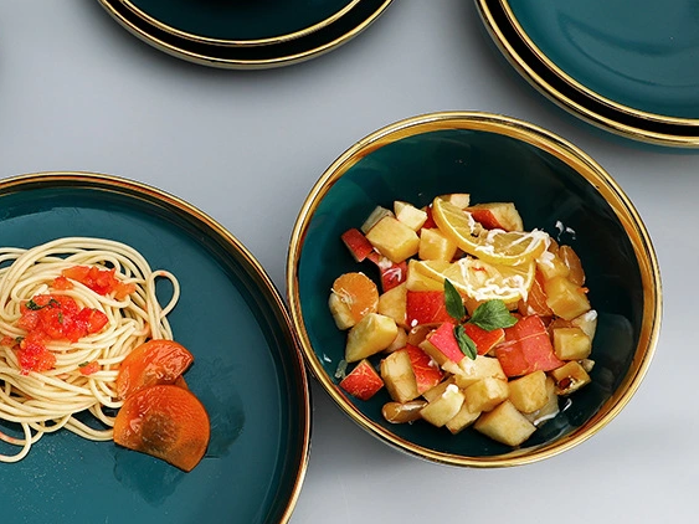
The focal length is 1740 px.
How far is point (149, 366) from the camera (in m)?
0.974
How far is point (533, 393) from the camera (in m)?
0.953
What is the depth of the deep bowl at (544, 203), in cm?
96.5
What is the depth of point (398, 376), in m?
0.955
